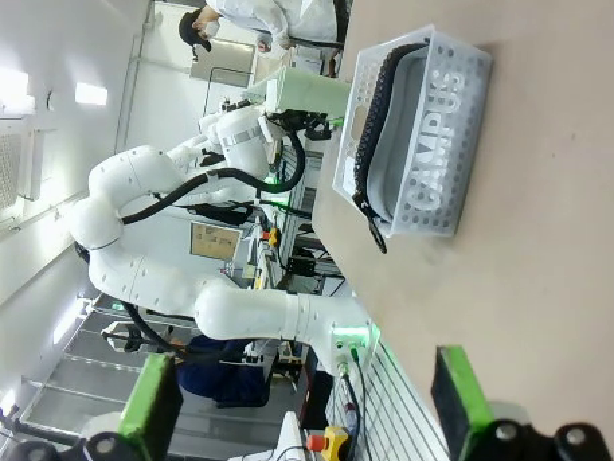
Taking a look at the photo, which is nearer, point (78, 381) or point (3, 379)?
point (3, 379)

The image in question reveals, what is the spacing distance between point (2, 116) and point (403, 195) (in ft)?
9.52

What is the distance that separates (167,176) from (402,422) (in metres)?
0.72

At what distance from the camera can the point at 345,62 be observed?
1127mm

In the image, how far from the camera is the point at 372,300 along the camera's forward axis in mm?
712

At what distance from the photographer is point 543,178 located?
358mm

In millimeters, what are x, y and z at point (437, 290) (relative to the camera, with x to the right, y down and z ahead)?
(142, 66, 514)

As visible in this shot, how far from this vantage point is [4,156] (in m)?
2.63

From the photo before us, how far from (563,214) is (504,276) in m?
0.09

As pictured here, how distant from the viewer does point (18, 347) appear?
325.5 cm

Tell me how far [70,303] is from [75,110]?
1.92 metres

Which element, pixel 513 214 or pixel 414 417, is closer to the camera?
pixel 513 214

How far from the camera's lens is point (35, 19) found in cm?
271.5

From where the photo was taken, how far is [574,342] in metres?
0.29

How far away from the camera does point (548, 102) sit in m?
0.36

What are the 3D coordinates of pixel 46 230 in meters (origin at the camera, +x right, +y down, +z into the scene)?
(-2.134, 0.015, 3.598)

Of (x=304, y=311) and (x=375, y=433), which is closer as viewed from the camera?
(x=375, y=433)

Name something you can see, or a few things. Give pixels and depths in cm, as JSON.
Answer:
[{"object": "basket", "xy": [469, 148], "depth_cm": 47.2}]
